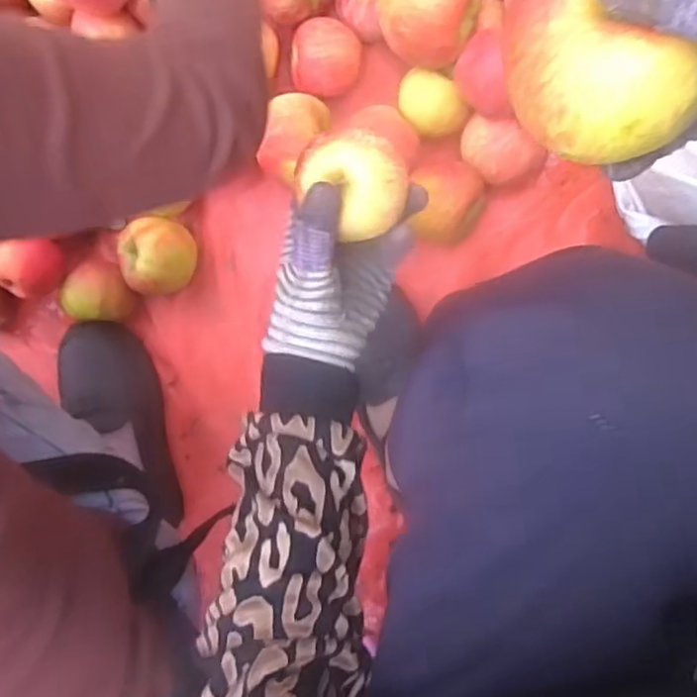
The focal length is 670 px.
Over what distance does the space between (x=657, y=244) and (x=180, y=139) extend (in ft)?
1.212

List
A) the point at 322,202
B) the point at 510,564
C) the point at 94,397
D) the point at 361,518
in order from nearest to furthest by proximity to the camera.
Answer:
1. the point at 510,564
2. the point at 322,202
3. the point at 361,518
4. the point at 94,397

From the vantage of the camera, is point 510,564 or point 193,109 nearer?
point 510,564

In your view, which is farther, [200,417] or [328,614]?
[200,417]

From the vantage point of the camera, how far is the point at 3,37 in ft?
0.870

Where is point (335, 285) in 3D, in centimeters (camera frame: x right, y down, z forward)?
(-0.8, -3.9, 41.1)

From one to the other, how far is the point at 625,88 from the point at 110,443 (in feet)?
1.922

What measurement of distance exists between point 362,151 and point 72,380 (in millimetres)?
438

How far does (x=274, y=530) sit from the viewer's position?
1.272 ft

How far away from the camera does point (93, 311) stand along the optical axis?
640 mm

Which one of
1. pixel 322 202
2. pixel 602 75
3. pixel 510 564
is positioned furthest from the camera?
pixel 322 202

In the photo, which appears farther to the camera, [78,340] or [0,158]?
[78,340]

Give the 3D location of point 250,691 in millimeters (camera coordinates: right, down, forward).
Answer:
(-49, 174, 338)

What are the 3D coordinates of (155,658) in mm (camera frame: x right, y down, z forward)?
(-119, 192, 413)

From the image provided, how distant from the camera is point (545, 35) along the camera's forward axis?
0.215 meters

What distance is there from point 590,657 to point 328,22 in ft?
1.762

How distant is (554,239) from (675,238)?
14.8 centimetres

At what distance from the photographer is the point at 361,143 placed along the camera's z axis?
38.8 cm

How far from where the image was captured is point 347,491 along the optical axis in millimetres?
420

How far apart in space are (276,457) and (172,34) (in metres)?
0.240

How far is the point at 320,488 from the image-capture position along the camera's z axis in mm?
405

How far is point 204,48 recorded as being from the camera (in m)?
0.340

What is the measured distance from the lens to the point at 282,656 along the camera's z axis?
1.146ft
